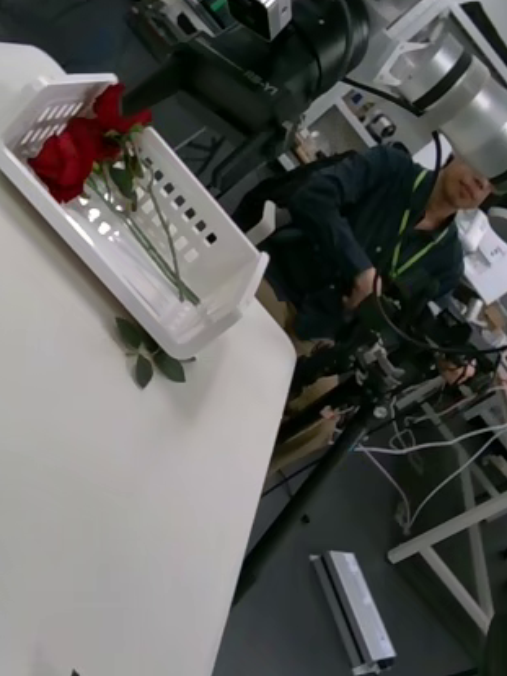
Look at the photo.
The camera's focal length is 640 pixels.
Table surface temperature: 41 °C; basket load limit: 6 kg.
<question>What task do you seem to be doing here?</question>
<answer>I seem to be placing red roses into a white basket on the table, or taking them out of it.</answer>
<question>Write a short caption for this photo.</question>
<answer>Red roses in a white plastic basket</answer>
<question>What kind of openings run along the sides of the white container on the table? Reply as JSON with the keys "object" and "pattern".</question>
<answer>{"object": "white container", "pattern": "rows of small rectangular holes"}</answer>
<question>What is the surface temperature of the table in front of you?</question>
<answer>The table's surface temperature is 41 °C.</answer>
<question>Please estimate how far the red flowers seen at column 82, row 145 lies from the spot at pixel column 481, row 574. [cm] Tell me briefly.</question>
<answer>That's roughly 286.4 centimetres.</answer>
